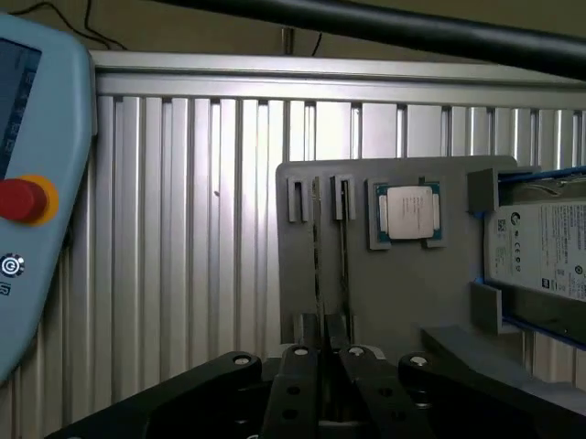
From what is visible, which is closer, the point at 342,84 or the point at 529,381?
the point at 529,381

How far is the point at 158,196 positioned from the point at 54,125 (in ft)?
0.290

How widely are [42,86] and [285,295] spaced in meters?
0.241

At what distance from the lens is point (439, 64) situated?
12.20 inches

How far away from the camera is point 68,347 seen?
0.980 feet

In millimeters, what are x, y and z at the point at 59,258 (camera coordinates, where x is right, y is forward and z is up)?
(-193, 297, -29)

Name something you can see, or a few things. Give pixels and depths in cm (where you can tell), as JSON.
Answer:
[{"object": "teach pendant", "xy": [37, 182], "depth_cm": 25.7}, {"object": "processor chip", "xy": [406, 211], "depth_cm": 28.9}, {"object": "grey parts holder", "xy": [395, 294], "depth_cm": 30.2}, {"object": "slatted aluminium table", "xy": [211, 229], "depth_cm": 30.3}, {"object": "ram", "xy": [320, 266]}]

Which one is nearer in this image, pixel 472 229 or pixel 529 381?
pixel 529 381

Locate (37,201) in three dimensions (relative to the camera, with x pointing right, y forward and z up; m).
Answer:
(-0.175, 0.244, 0.015)

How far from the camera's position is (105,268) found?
0.978ft

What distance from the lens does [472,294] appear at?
0.987 ft

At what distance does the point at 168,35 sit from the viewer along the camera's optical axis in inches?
42.05

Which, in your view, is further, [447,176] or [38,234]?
[447,176]

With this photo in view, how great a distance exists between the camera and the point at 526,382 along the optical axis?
0.183m

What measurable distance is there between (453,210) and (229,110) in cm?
20.8

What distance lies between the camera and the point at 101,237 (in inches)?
11.71

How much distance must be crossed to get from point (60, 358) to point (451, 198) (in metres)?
0.355

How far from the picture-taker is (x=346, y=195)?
10.86 inches
